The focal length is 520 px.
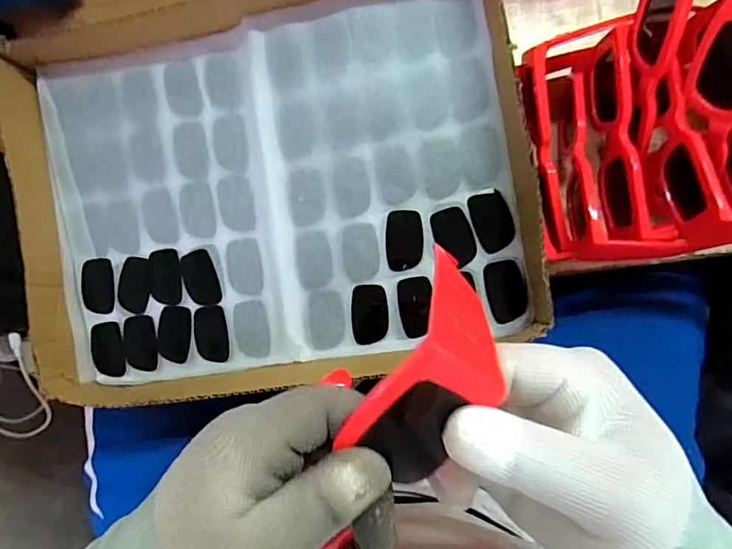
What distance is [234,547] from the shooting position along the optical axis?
177mm

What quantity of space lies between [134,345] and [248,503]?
0.310m

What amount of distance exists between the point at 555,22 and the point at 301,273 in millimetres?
292

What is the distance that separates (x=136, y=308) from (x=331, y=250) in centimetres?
18.4

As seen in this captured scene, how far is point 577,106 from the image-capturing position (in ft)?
1.350

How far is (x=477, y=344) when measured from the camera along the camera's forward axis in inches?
7.92

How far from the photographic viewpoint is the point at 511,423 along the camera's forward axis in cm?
18.9

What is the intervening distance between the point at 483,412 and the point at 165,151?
0.384 meters

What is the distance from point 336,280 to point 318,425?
9.89 inches

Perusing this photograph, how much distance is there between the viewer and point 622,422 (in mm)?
202

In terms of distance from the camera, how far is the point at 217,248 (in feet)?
1.483

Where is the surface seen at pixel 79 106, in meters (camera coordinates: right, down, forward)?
(-0.257, -0.150, 0.459)

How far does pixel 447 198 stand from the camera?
44.3cm

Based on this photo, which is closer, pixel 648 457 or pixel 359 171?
pixel 648 457

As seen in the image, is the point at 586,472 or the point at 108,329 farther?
the point at 108,329

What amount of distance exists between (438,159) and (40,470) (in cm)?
82.7

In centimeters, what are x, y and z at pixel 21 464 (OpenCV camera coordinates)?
(-56.2, 31.0, 78.7)

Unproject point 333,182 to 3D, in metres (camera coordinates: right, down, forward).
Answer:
(-0.029, -0.077, 0.447)

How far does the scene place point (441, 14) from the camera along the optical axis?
0.447 m

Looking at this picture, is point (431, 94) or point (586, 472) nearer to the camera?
point (586, 472)

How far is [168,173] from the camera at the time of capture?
0.459 meters
